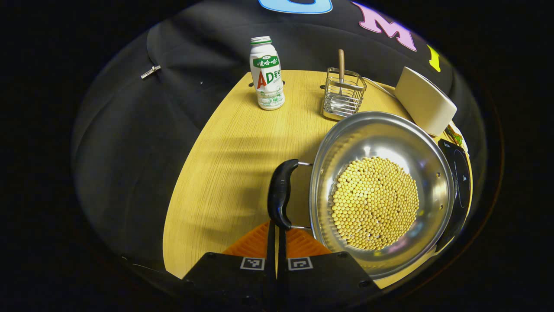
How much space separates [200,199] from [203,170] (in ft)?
0.192

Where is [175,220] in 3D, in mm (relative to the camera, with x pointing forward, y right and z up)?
(169, -181, -122)

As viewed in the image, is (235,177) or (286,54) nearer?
(235,177)

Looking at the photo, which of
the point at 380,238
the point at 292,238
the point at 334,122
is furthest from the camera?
the point at 334,122

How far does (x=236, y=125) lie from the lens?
277 millimetres

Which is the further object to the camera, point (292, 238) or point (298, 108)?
point (298, 108)

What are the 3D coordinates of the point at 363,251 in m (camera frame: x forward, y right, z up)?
(0.128, 0.120, -0.149)

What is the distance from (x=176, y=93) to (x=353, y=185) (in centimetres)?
69.8

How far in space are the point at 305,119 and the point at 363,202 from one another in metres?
0.208

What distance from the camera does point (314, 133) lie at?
25.7 cm

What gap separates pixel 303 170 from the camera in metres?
0.217

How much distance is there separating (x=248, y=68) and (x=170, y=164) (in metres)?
0.585

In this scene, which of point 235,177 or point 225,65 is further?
point 225,65

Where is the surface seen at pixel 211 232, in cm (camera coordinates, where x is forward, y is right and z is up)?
(16.5, -10.2, -12.4)

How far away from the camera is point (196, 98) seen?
49.6 centimetres

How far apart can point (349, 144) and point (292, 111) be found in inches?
6.29

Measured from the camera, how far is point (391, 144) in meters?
0.194

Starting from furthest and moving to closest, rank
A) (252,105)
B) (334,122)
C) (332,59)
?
(332,59) > (252,105) > (334,122)

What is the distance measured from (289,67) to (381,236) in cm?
69.6

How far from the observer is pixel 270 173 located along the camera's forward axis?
0.216 m

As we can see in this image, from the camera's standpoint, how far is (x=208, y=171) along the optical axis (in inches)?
8.70

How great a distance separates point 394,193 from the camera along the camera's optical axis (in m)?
0.167

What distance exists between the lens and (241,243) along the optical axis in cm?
9.3
